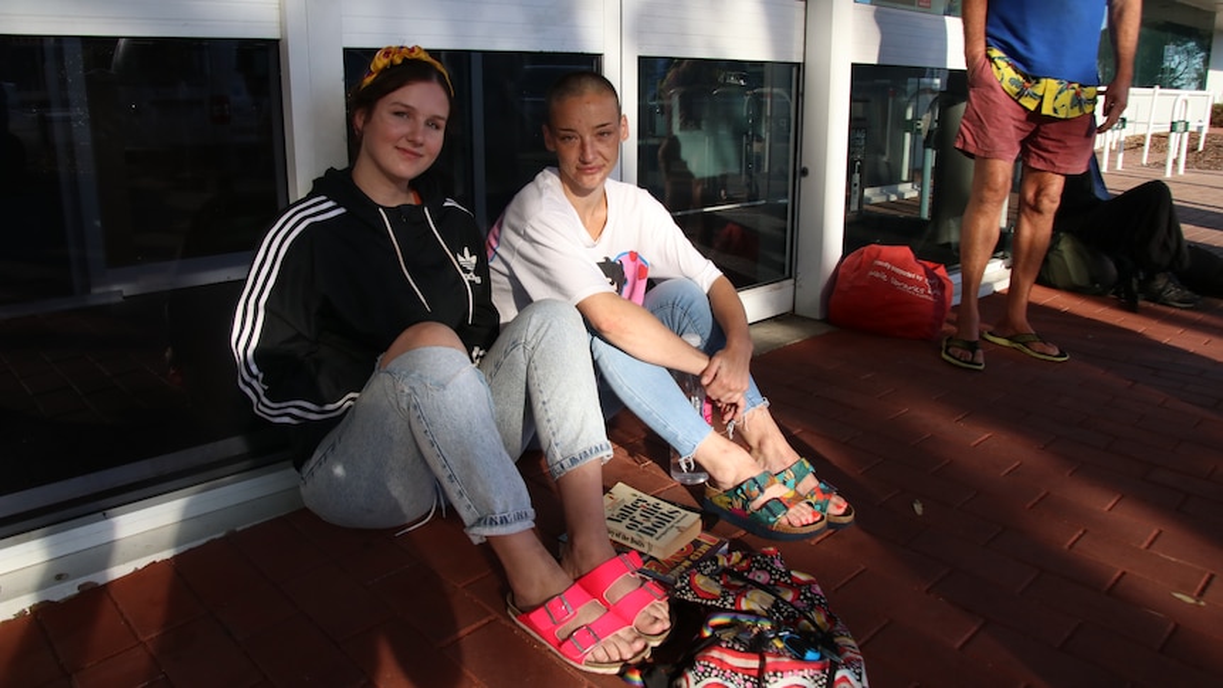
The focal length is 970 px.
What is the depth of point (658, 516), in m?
2.592
